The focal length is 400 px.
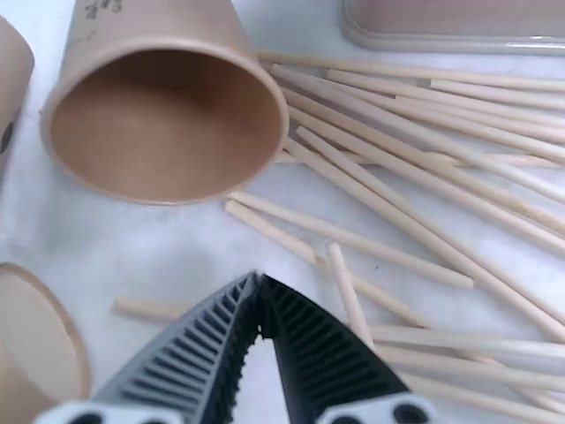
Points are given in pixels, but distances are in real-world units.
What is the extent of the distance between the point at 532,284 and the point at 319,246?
0.253ft

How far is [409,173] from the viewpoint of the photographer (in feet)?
0.495

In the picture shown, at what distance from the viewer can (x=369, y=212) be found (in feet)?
0.497

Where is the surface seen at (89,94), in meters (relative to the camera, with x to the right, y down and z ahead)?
(-0.061, -0.037, 0.133)

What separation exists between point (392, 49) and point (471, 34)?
3.1 cm

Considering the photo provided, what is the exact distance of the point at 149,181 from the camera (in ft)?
0.455

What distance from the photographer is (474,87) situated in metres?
0.158

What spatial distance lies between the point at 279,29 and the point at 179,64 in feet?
0.151

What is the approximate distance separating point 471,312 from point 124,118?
0.142 m

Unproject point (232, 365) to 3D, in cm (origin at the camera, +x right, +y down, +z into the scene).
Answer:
(-1.0, 3.9, 10.0)

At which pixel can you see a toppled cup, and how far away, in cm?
(169, 124), 15.3 cm

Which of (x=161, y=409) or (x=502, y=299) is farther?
(x=502, y=299)

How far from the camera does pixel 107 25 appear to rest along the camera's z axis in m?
0.097

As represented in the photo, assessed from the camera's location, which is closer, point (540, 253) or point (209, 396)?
point (209, 396)

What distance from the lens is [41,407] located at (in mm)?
125

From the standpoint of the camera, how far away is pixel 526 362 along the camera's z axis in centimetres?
13.8

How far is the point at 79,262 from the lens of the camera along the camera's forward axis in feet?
0.494
